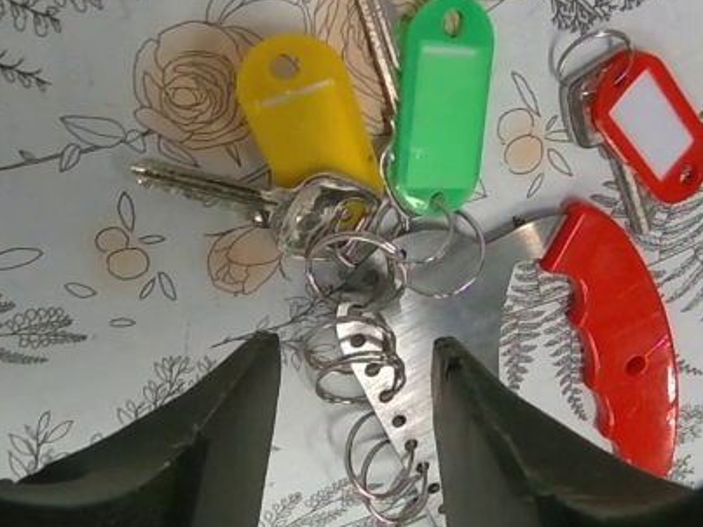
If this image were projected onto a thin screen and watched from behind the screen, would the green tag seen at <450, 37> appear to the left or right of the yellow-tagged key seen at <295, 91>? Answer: Left
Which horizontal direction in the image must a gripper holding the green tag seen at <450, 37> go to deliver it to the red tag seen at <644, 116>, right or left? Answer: Right
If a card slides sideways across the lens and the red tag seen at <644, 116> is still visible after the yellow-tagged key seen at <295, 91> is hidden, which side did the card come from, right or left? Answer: Left
